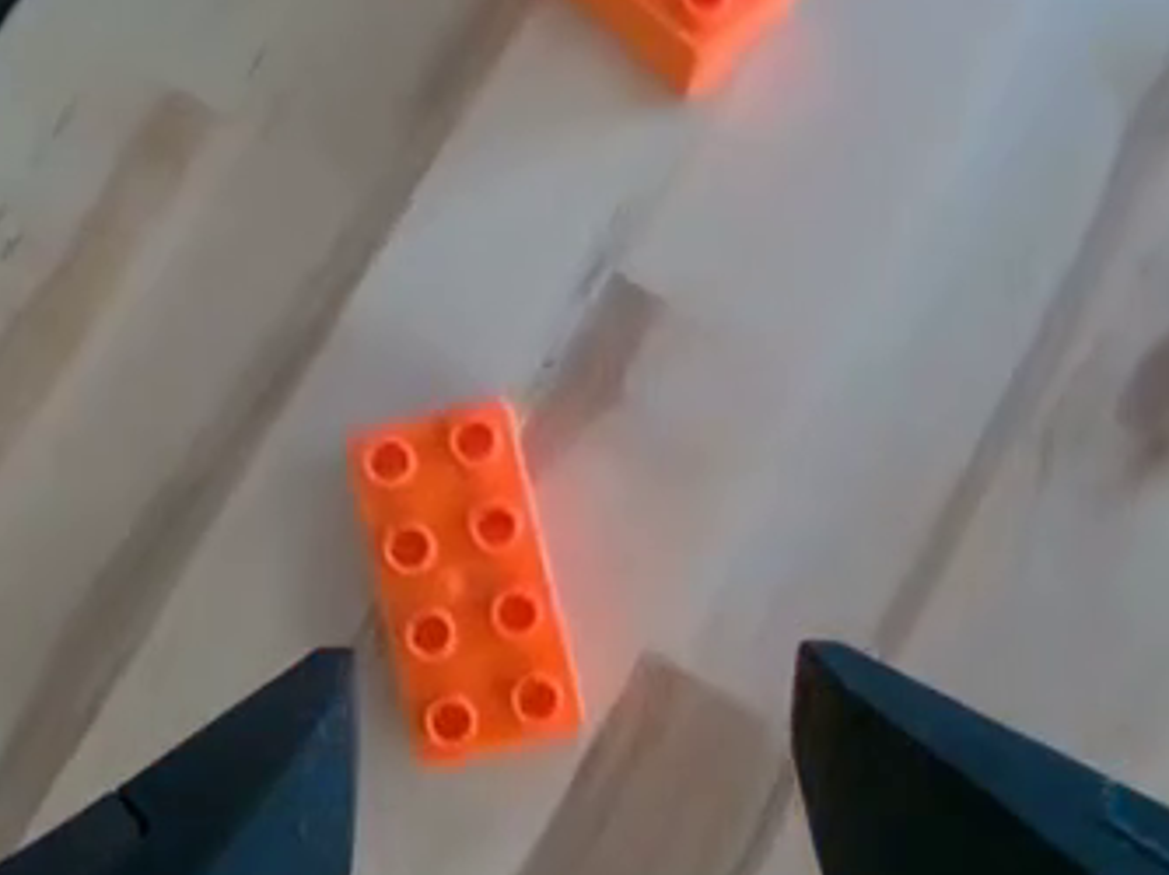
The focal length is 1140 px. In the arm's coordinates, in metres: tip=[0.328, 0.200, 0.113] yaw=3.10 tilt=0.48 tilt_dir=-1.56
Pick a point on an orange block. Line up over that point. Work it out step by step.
Orange block: at (439, 477)
Going straight down, the gripper lands at: (554, 664)
Gap right in the picture ≈ -0.021 m
Gap up in the picture ≈ 0.035 m
Picture right, in the arm's axes = (cos(yaw), sin(yaw)) = (cos(3.10), sin(3.10)) = (-0.999, 0.042)
Picture up, in the arm's axes = (-sin(yaw), cos(yaw)) = (-0.042, -0.999)
Move = gap right · picture right + gap up · picture up = -0.021 · (-0.999, 0.042) + 0.035 · (-0.042, -0.999) = (0.020, -0.036) m
New position = tip + move = (0.328, 0.200) + (0.020, -0.036) = (0.348, 0.164) m
Length of the move = √(0.020² + (-0.036)²) = 0.041 m
Already lined up (within 0.02 m)? 0.041 ≥ 0.02, so no
